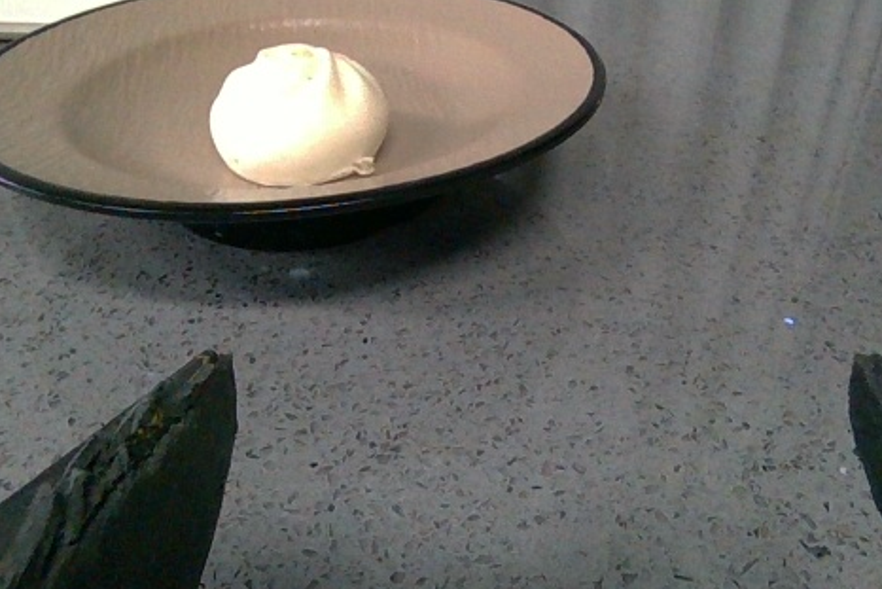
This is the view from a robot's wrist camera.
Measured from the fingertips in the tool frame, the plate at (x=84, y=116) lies 142 millimetres left, 34 millimetres down and 166 millimetres forward.
